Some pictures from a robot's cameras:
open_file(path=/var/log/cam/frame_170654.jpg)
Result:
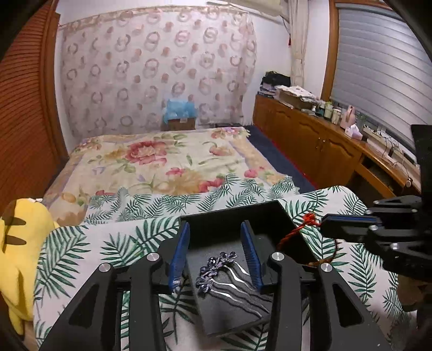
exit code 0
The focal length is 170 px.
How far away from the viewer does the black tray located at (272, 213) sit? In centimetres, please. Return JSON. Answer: {"value_cm": 20.7}
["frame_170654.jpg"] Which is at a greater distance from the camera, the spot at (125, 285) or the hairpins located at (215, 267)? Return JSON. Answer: {"value": "hairpins located at (215, 267)"}
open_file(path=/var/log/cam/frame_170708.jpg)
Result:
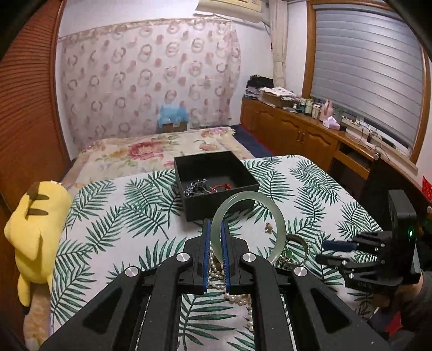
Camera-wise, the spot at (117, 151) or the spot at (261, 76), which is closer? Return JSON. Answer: {"value": "spot at (117, 151)"}
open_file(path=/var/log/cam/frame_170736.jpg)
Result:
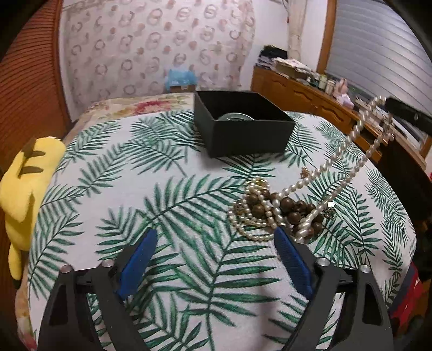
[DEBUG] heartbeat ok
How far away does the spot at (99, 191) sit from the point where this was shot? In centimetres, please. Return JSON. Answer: {"value_cm": 16.6}
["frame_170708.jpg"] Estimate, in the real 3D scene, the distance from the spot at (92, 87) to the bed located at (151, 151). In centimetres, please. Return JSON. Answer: {"value_cm": 135.3}
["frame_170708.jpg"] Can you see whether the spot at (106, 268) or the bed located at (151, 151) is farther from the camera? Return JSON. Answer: {"value": "bed located at (151, 151)"}
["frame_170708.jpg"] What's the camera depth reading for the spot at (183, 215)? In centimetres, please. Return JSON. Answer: {"value_cm": 28.4}
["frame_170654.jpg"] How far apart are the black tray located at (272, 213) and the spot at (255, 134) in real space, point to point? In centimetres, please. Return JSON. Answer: {"value_cm": 117.8}
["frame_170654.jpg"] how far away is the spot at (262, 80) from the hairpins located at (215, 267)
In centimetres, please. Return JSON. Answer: {"value_cm": 226.2}
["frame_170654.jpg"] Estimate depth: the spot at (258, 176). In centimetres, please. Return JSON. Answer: {"value_cm": 83.9}
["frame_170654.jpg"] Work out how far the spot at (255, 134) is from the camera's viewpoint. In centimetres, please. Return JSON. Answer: {"value_cm": 127.4}
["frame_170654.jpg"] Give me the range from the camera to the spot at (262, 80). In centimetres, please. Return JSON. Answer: {"value_cm": 180.4}
